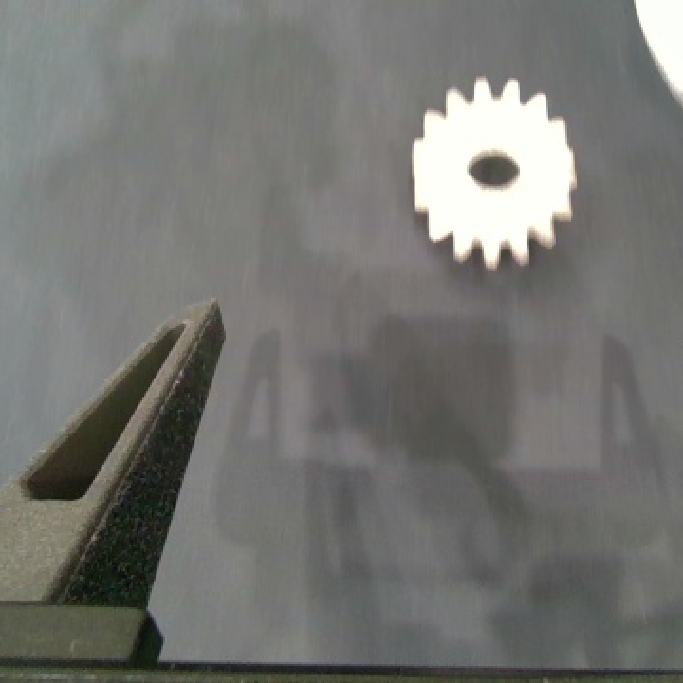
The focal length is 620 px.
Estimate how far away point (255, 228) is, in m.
0.18
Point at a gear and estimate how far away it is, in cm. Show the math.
Position in the image: (494, 177)
Opposite edges: (495, 99), (495, 266)
Size in pixels = 266 - 99 = 167 px
Physical size: about 4.3 cm
Distance = focal length * physical size / size in pixels = 620 * 4.3 / 167 = 16.0 cm
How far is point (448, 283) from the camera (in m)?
0.19
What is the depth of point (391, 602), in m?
0.18
